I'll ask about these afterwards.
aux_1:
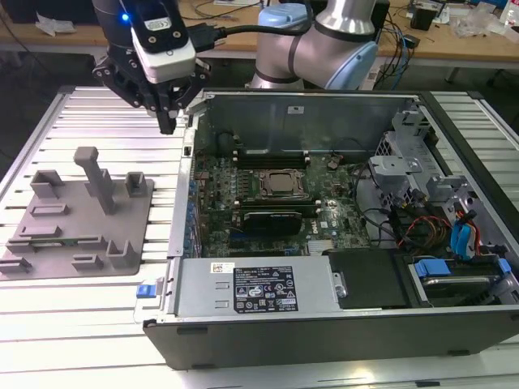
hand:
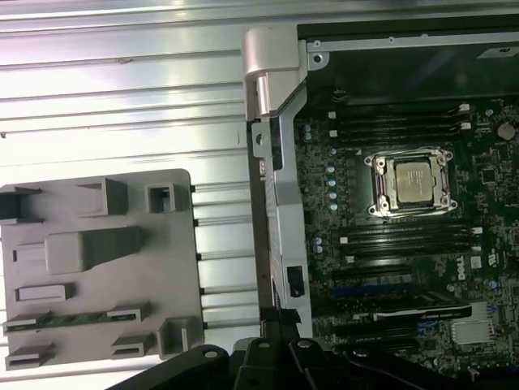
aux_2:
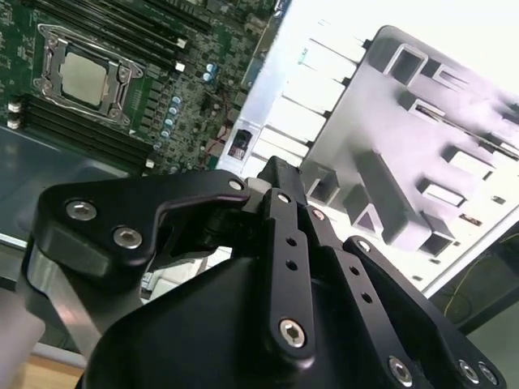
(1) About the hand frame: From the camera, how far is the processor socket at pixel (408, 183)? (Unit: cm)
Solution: 35.3 centimetres
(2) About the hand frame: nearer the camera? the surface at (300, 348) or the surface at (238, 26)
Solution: the surface at (300, 348)
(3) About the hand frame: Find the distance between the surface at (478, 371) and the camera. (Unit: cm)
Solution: 35.5 centimetres
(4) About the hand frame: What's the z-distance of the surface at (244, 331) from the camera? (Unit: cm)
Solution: 36.9 centimetres
